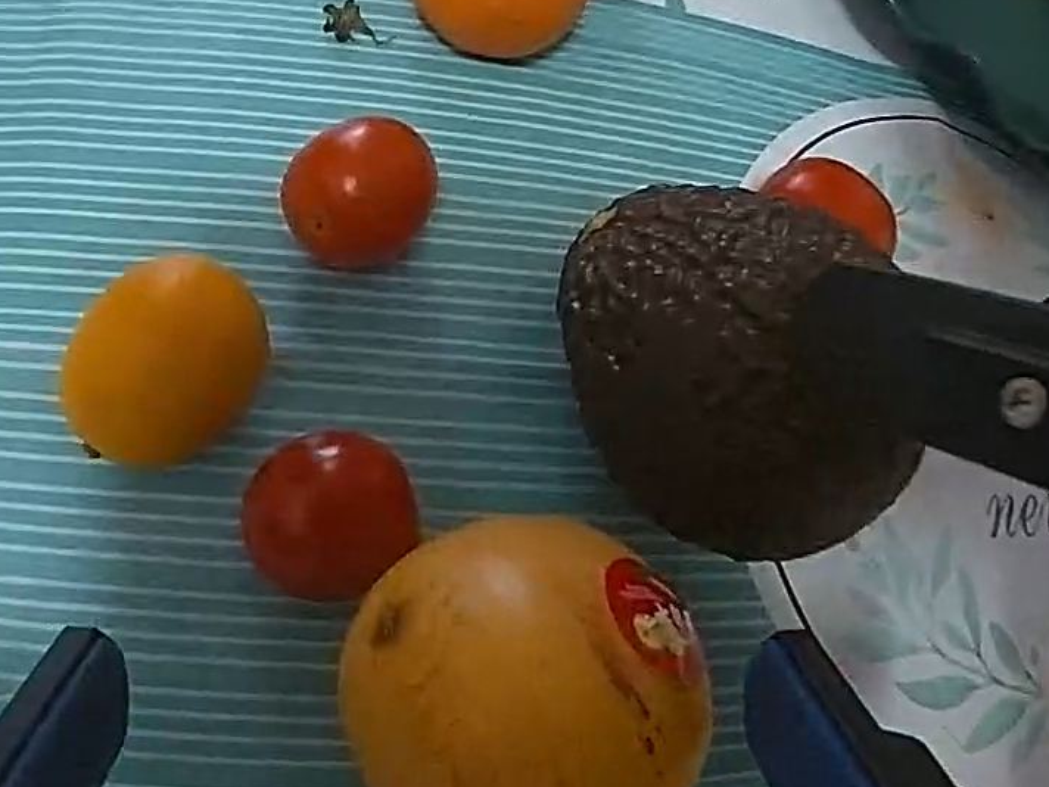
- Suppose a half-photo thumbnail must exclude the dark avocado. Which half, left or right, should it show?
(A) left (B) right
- (A) left
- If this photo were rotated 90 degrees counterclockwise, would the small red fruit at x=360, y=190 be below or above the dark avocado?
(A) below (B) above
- (A) below
